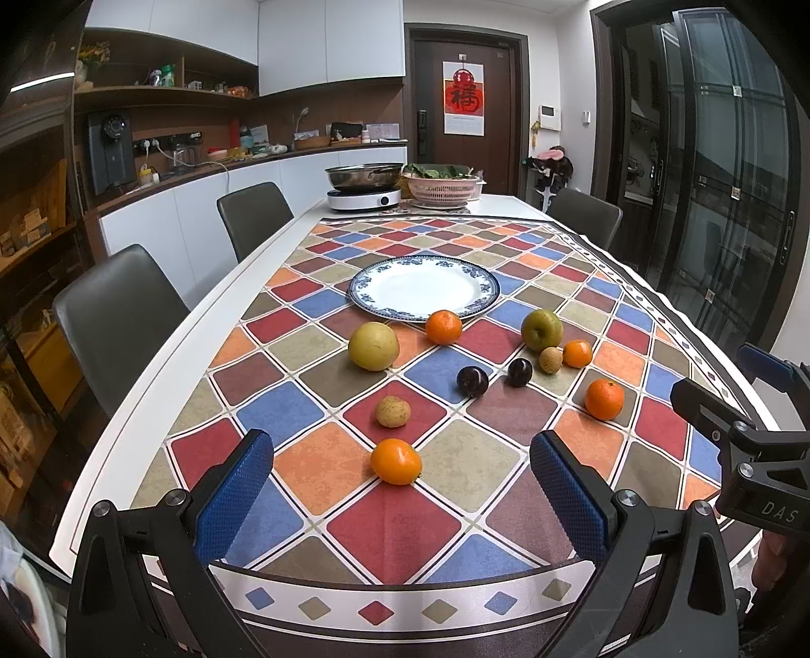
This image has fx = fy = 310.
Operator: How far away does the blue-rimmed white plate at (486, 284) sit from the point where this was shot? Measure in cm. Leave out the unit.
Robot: 44.8
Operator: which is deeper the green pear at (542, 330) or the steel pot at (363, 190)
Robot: steel pot
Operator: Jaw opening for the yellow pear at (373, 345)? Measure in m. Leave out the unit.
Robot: 0.048
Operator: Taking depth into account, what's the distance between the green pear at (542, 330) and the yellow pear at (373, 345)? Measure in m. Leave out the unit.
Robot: 0.177
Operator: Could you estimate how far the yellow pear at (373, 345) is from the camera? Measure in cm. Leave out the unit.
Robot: 29.0
